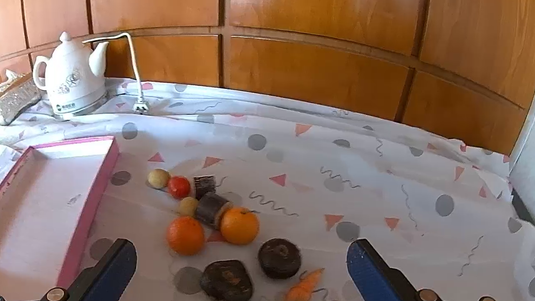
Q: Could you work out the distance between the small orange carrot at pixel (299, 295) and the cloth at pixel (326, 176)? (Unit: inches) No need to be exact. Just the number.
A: 8
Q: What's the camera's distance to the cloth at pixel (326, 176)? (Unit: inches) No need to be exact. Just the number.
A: 14
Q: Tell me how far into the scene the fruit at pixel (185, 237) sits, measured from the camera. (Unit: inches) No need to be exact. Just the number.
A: 9
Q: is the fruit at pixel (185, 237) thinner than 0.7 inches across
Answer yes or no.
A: no
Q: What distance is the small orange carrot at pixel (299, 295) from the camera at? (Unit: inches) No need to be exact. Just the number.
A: 8
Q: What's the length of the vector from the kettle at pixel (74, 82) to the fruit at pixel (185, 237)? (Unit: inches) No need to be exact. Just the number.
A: 18
